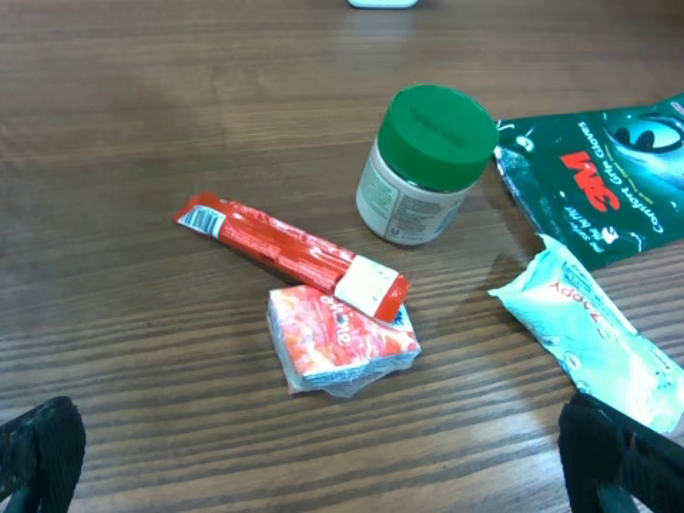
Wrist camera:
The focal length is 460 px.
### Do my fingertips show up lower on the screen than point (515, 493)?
no

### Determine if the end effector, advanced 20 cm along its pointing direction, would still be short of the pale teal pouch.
no

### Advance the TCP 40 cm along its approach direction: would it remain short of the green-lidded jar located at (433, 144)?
no

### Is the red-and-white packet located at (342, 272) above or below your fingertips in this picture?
above

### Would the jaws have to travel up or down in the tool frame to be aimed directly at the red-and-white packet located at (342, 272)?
down

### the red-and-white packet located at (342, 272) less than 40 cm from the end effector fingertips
yes

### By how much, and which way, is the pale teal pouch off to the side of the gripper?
right 17.0 cm

